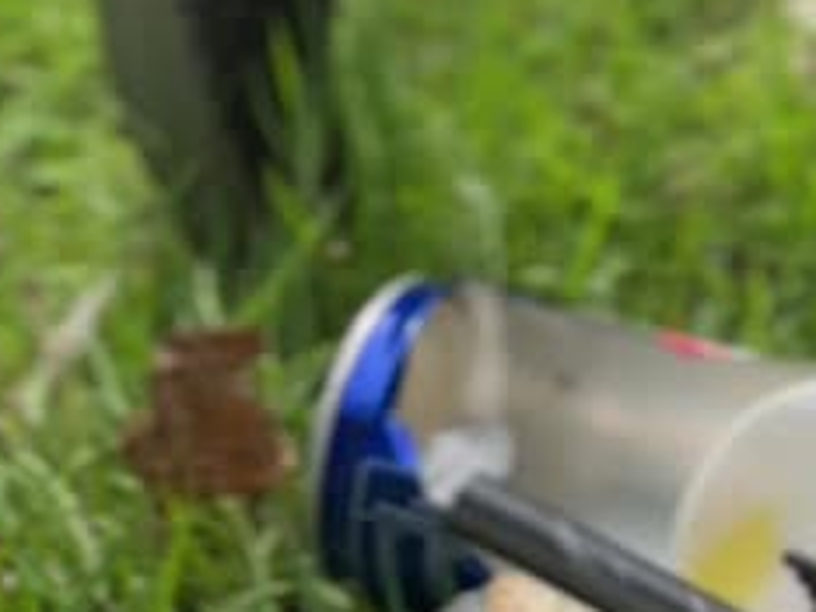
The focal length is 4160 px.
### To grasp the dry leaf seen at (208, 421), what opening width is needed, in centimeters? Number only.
3.1

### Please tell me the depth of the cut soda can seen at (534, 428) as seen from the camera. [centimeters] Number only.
78.7

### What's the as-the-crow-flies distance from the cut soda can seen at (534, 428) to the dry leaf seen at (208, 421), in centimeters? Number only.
6.3

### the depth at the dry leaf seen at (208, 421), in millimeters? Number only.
793

